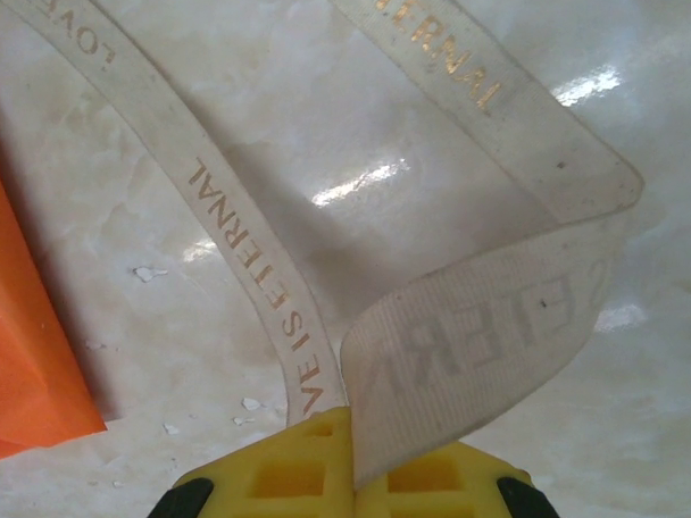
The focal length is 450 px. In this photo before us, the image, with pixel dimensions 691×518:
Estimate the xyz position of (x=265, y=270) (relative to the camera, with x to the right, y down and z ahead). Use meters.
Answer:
(-0.032, 0.005, 0.177)

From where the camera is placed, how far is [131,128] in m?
0.17

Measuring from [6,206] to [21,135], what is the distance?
3.0 centimetres

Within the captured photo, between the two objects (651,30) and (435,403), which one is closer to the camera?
(435,403)

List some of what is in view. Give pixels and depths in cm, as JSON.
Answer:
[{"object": "printed ribbon", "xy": [235, 230], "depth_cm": 17.5}]

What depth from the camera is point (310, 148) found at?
15.9cm

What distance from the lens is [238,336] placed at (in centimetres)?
18.8

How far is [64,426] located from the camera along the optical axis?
0.20m

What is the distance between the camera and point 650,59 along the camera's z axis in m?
0.13

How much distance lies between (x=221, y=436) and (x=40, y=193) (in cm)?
13.4

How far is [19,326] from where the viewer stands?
18.8 cm

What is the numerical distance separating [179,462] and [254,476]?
0.583 feet

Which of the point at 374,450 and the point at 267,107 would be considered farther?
the point at 267,107

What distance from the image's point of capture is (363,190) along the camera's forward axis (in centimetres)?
15.9

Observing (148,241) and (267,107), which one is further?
(148,241)

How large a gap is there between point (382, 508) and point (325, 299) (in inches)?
4.67

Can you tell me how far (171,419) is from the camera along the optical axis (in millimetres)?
210

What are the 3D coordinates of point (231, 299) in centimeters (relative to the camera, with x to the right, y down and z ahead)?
(-4.7, 1.7, 18.4)
